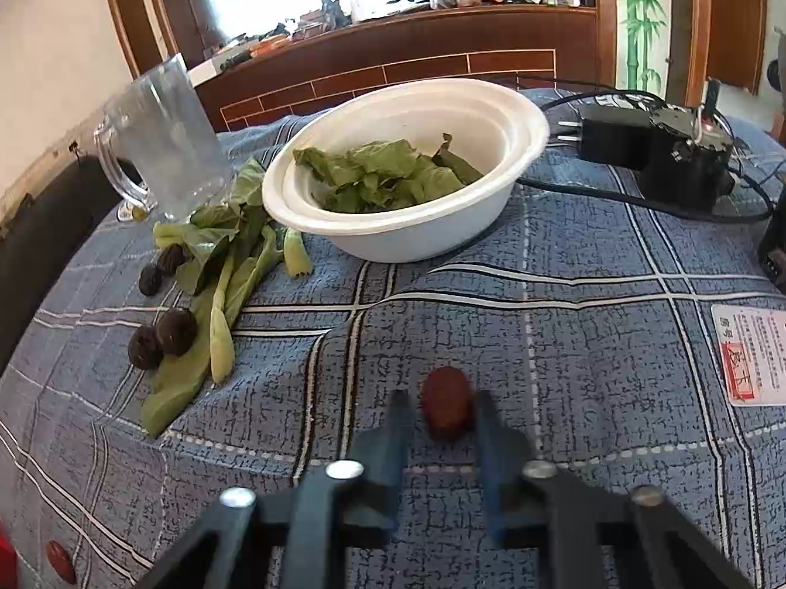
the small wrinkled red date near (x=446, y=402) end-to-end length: 0.026 m
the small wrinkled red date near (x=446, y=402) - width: 0.018 m
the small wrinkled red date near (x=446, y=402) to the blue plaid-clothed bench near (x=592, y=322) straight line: 0.071 m
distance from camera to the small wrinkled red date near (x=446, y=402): 0.116 m
